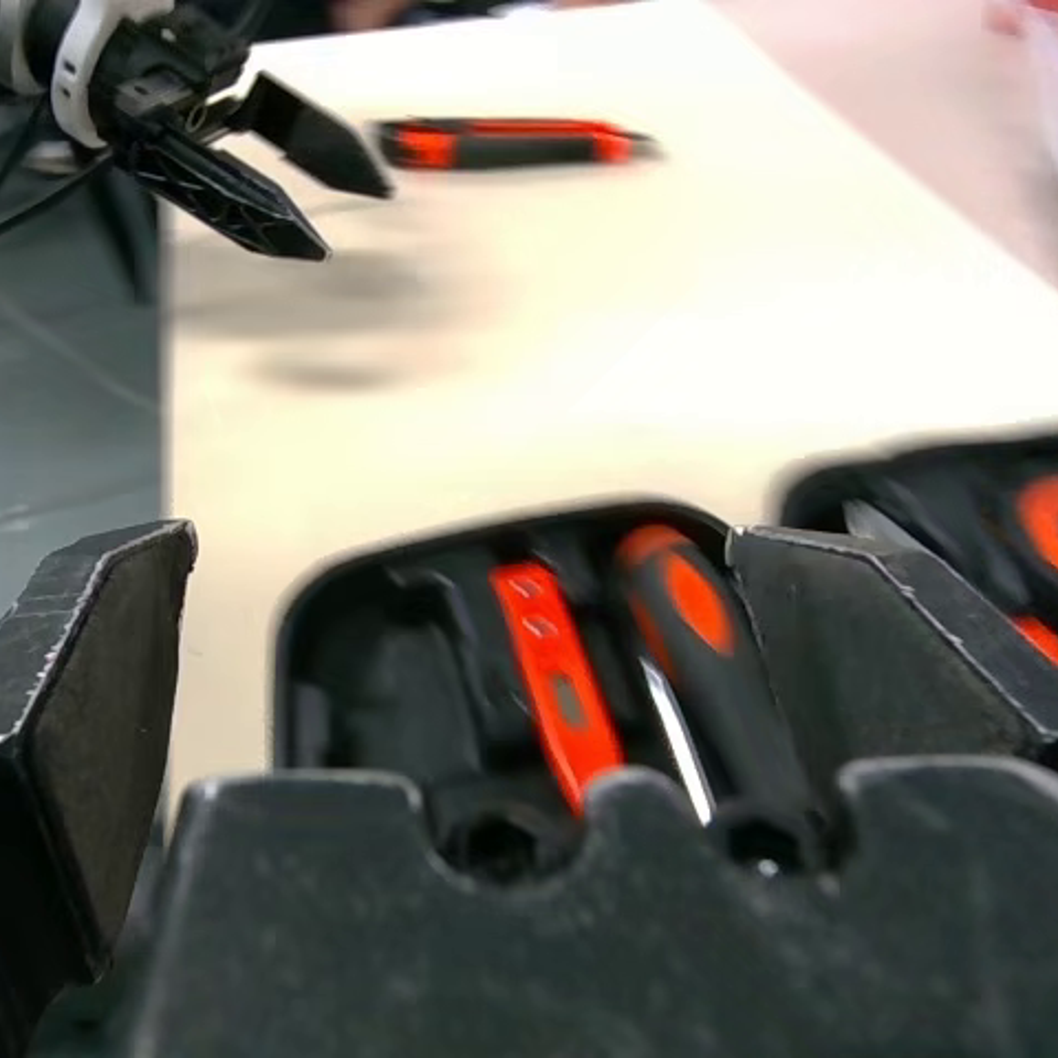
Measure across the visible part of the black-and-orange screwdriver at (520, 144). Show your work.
Actual span ≈ 15.2 cm
Opposite edges: (380, 144), (655, 144)
Span in pixels = 655 - 380 = 275 px
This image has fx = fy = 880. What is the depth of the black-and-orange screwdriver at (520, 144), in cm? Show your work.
Depth = focal length * actual span / span in pixels = 880 * 15.2 / 275 = 48.6 cm
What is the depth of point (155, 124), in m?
0.33
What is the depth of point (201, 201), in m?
0.34
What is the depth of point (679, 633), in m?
0.23
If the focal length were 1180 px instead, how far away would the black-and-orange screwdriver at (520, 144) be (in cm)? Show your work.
Depth = focal length * actual span / span in pixels = 1180 * 15.2 / 275 = 65.2 cm
